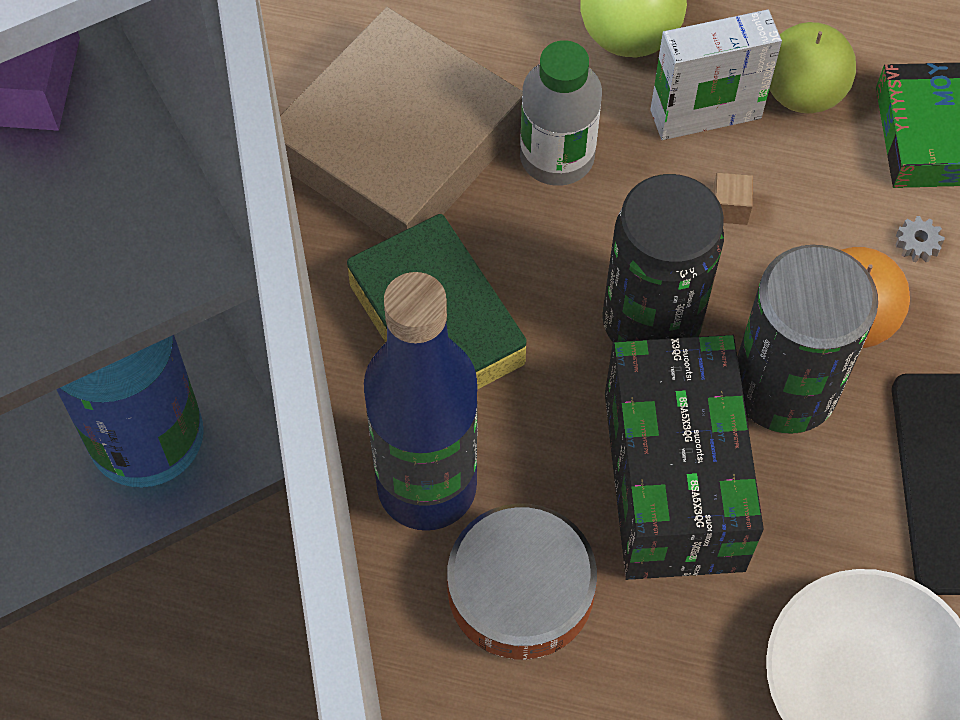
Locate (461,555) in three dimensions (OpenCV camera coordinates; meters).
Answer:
(-0.010, 0.111, 0.969)

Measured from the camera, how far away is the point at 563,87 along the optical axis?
1041mm

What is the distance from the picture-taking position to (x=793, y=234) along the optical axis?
1.10m

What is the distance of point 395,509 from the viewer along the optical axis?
999 mm

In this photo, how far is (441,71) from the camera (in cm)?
111.7

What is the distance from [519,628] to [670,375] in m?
0.17

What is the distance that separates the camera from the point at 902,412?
104.0 cm

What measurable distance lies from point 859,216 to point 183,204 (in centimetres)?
48.4

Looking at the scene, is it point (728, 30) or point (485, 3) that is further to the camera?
point (485, 3)

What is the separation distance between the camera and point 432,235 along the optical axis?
3.501 ft

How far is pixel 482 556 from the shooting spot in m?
0.97

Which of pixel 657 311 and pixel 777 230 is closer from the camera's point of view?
pixel 657 311

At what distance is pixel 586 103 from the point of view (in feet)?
3.46

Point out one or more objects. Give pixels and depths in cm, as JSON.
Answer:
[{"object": "bottle", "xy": [422, 410], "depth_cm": 87.7}, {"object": "can", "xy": [804, 336], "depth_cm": 93.5}]

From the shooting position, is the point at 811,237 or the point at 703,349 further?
the point at 811,237

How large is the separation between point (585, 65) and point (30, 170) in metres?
0.36

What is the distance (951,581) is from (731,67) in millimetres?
345

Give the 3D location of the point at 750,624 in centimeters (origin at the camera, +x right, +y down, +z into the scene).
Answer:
(15.6, 15.3, 98.8)
